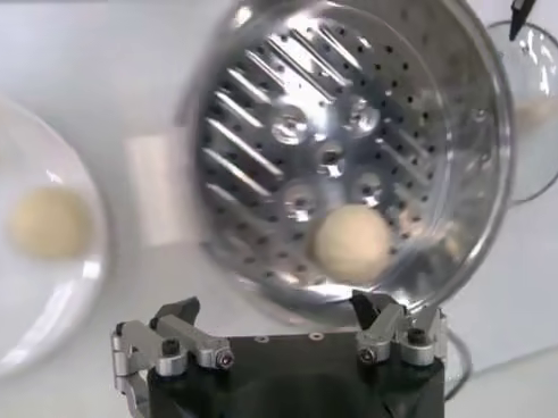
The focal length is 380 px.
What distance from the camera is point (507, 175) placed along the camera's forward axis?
0.35 meters

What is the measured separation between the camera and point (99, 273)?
16.79 inches

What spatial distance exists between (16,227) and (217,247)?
0.811ft

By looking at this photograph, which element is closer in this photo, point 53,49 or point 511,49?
point 53,49

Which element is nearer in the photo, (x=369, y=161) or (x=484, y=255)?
(x=484, y=255)

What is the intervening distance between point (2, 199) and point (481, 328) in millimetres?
737

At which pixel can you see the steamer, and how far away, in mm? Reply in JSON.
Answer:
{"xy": [344, 103], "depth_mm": 373}

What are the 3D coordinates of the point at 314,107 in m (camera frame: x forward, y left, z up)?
(0.361, -0.033, 0.097)

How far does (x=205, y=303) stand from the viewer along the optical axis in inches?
19.55

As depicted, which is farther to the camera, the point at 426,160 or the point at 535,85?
the point at 535,85

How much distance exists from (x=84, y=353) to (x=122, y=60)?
1.179ft

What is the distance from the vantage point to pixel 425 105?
40.5 cm

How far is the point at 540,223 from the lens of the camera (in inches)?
26.43

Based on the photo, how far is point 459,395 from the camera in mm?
597

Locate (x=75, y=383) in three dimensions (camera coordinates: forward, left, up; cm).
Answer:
(44.7, 25.5, -21.9)

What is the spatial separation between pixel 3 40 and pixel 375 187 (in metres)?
0.43

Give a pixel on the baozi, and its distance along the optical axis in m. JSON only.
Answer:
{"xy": [350, 242], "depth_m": 0.346}

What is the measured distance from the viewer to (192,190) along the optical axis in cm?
28.1

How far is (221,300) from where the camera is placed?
504mm
